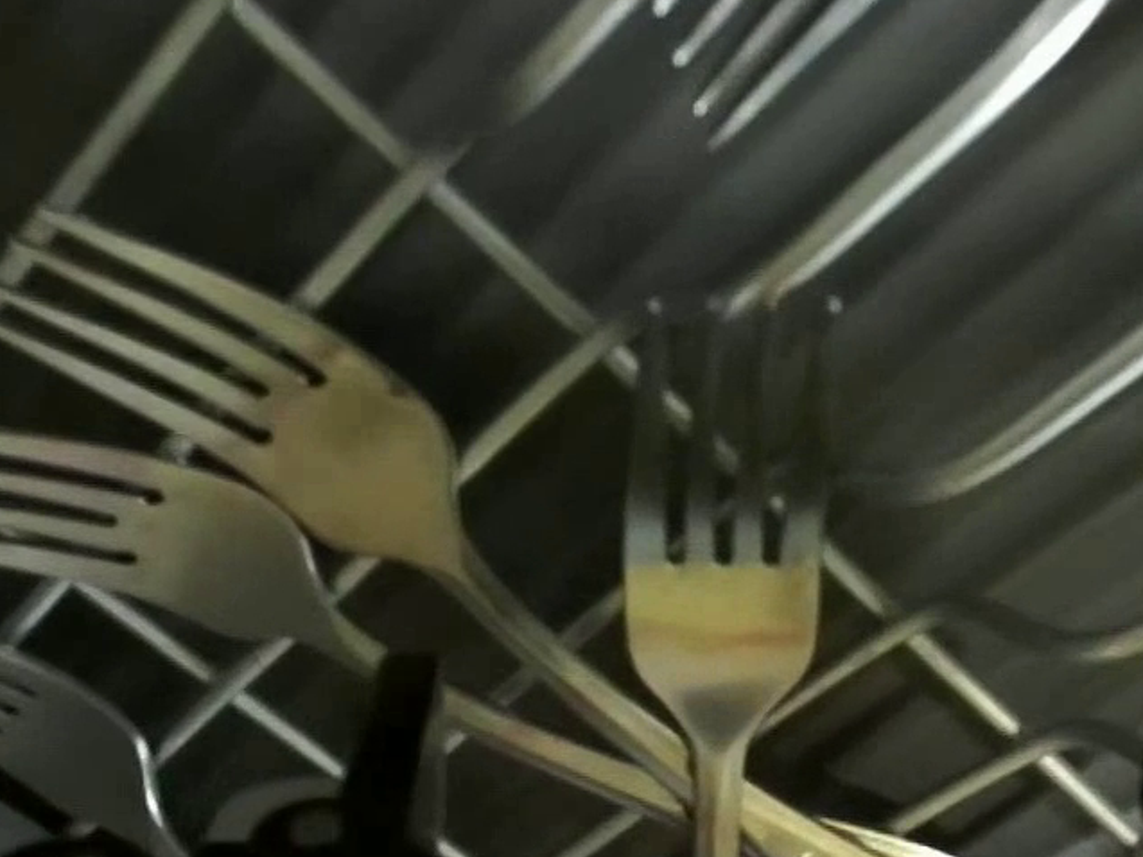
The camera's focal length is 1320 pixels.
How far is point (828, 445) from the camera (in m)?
0.182
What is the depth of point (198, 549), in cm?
19.2
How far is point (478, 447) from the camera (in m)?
0.192
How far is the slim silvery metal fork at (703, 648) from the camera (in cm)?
17.9
